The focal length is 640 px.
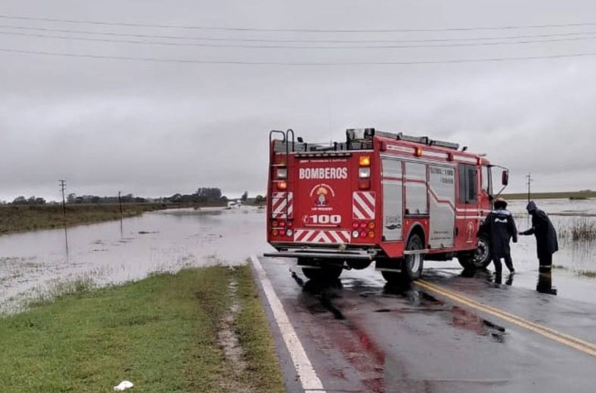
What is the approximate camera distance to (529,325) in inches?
338

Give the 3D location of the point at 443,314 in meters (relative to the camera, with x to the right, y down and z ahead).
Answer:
(2.17, 1.76, 9.58)

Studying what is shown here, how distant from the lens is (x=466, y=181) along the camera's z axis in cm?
1633

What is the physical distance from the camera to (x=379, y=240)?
41.6 feet

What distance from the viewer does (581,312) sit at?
9784 mm

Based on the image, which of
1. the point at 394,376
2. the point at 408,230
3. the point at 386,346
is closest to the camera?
the point at 394,376

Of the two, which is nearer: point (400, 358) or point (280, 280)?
point (400, 358)

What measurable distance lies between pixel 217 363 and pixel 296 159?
24.7 feet

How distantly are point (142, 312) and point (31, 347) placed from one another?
2.42m

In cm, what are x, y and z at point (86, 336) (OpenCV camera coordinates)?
(-271, 179, 818)

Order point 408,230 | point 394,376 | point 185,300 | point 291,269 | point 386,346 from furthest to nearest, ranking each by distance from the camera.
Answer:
point 291,269 → point 408,230 → point 185,300 → point 386,346 → point 394,376

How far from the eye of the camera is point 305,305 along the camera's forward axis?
10664 mm

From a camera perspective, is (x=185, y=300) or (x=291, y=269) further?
(x=291, y=269)

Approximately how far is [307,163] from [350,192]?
119cm

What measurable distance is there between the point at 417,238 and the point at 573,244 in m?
15.3

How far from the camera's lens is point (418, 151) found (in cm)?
1401

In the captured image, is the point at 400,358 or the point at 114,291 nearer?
the point at 400,358

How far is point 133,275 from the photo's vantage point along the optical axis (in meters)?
19.7

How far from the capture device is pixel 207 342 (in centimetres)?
765

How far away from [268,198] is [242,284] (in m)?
1.98

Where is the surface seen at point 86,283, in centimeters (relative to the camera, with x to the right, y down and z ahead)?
(-571, 235, 1719)

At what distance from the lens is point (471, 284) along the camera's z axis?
43.9 ft

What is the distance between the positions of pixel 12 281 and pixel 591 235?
23720 millimetres
